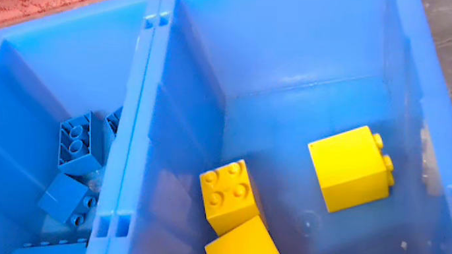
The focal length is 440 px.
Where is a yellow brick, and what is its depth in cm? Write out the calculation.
Pixel: (229, 202)
Opposite edges: (204, 206), (253, 190)
Span in the image = sqrt((253 - 204)**2 + (206 - 190)**2) = 52 px
Physical span ~ 3.2 cm
Depth = focal length * physical span / span in the image = 440 * 3.2 / 52 = 27.1 cm
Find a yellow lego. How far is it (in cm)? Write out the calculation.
Pixel: (353, 167)
Opposite edges: (317, 179), (389, 157)
Span in the image = sqrt((389 - 317)**2 + (179 - 157)**2) = 75 px
Physical span ~ 4.4 cm
Depth = focal length * physical span / span in the image = 440 * 4.4 / 75 = 25.8 cm
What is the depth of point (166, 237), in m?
0.24
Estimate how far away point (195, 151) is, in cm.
30.1
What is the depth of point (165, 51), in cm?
27.5
